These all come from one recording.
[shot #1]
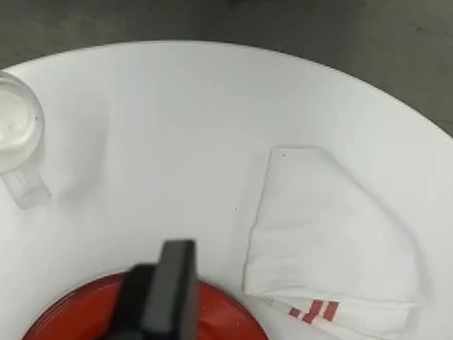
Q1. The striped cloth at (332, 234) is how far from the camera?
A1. 740 millimetres.

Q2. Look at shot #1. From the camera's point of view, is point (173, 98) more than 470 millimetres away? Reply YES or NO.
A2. YES.

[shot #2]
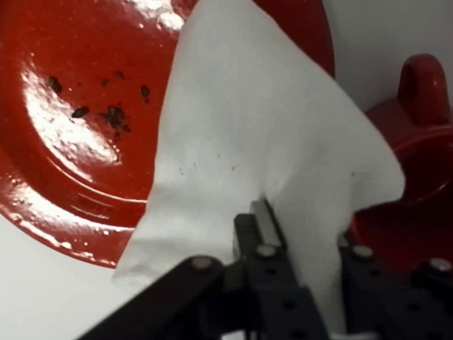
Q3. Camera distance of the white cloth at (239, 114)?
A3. 176 millimetres.

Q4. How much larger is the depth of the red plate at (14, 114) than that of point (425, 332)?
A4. 213 millimetres.

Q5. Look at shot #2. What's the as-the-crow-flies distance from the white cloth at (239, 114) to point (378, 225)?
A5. 162 millimetres.

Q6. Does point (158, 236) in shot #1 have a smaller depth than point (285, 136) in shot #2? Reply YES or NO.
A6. NO.

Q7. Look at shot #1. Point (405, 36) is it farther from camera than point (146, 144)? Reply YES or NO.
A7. YES.

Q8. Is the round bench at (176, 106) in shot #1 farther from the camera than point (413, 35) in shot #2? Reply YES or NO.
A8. YES.

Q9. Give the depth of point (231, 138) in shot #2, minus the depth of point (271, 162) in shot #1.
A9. -541 millimetres.

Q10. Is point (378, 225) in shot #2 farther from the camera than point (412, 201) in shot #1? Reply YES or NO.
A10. NO.

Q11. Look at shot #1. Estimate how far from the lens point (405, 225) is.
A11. 753 millimetres.

